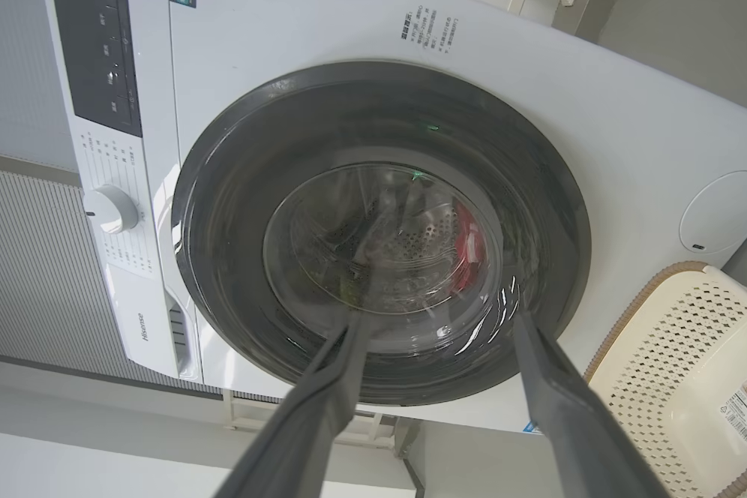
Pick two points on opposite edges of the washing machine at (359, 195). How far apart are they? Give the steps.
Actual size ~ 78.0 cm
Opposite edges: (75, 156), (736, 247)
Size in pixels = sqrt((736 - 75)**2 + (247 - 156)**2) = 667 px
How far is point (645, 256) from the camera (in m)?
0.452
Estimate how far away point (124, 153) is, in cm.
37.2
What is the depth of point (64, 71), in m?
0.331
